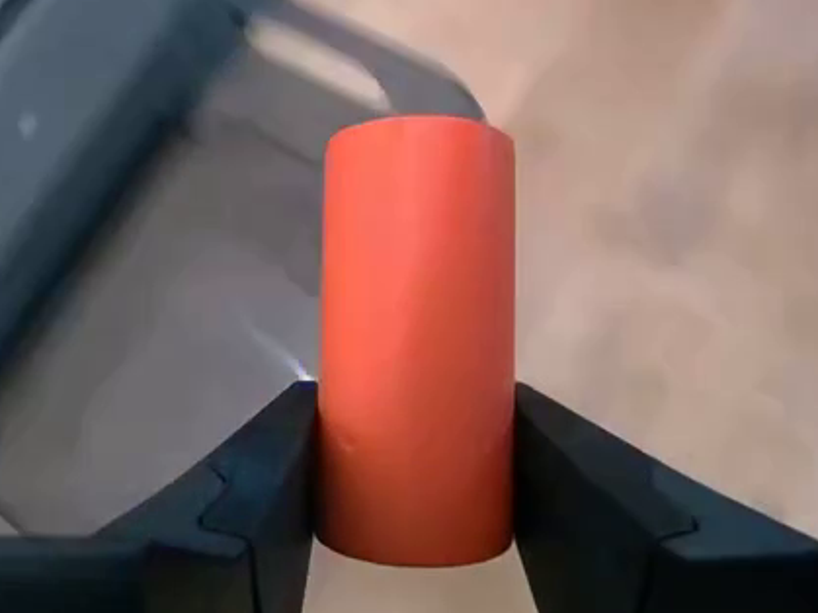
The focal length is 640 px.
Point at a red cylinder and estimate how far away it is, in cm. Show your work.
Pixel: (414, 325)
Edges: (413, 565), (420, 118)
Size in the image = √((420 − 413)² + (565 − 118)²) = 447 px
Physical size ≈ 6.1 cm
Depth = focal length × physical size / size in the image = 640 × 6.1 / 447 = 8.7 cm
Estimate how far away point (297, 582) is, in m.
0.084
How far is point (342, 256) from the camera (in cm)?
9.3
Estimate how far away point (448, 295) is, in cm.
8.7
